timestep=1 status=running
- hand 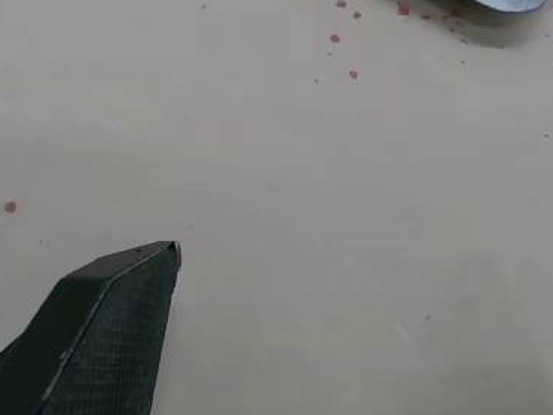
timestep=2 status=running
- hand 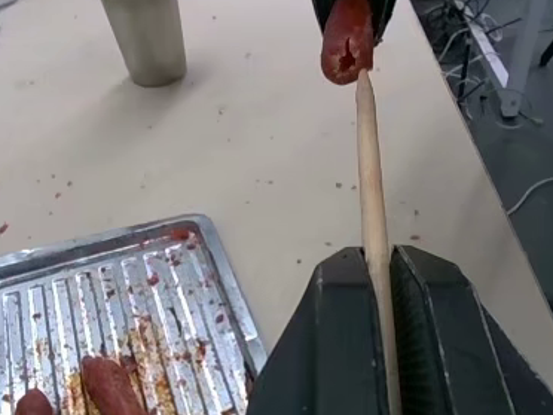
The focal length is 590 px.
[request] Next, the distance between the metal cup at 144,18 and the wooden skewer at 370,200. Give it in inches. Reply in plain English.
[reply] About 15.9 inches.
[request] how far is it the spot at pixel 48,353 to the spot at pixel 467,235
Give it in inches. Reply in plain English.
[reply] Approximately 9.4 inches.
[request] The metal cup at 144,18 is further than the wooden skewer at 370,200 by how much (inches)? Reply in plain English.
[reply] Roughly 14.1 inches farther from the camera.
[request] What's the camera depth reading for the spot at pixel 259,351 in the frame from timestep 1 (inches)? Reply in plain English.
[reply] 4.8 inches or so.
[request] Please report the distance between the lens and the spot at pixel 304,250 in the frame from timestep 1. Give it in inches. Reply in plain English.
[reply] About 5.4 inches.
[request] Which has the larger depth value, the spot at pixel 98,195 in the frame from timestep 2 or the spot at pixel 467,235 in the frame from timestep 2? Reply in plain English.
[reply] Probably the spot at pixel 98,195 in the frame from timestep 2.
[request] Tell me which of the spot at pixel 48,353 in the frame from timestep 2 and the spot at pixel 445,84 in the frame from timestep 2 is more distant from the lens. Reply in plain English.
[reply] The spot at pixel 445,84 in the frame from timestep 2 is the more distant one.
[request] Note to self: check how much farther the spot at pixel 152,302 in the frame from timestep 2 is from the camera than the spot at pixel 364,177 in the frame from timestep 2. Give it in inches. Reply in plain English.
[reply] By about 8.2 inches.
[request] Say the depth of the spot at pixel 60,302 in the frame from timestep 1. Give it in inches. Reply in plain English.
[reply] 2.9 inches or so.
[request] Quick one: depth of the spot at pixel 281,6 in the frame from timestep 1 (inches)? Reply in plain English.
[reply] About 7.5 inches from the camera.
